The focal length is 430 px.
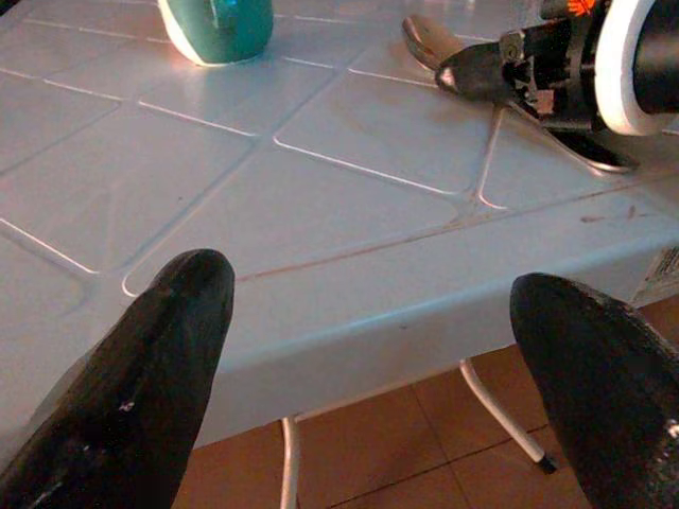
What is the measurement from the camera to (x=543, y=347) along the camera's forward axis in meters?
0.088

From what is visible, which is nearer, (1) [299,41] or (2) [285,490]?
(1) [299,41]

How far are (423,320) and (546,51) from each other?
132mm

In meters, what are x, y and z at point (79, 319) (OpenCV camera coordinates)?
(-0.084, 0.021, 0.135)

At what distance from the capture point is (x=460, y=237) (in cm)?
15.5

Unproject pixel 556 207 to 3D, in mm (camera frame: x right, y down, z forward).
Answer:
(81, -18, 163)

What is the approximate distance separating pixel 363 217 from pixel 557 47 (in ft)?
0.360

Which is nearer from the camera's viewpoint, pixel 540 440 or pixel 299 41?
pixel 299 41

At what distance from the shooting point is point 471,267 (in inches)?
5.67

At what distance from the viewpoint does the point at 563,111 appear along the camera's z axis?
0.185m

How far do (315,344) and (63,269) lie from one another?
0.329 ft

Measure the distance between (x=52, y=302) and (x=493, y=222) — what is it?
0.157 m

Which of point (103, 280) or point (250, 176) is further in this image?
point (250, 176)

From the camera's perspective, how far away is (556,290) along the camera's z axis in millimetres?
87

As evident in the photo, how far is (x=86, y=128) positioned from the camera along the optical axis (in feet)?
0.805

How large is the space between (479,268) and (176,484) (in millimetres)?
108

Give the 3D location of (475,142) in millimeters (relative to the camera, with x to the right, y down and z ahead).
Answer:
(62, -52, 202)

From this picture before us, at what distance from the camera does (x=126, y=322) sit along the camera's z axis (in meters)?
0.069

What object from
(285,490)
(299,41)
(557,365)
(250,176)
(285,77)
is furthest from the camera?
(285,490)

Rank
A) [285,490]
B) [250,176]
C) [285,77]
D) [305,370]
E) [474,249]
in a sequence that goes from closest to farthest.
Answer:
[305,370], [474,249], [250,176], [285,77], [285,490]

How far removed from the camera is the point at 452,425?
856mm

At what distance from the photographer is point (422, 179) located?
18.3 centimetres

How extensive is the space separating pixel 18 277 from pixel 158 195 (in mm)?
60
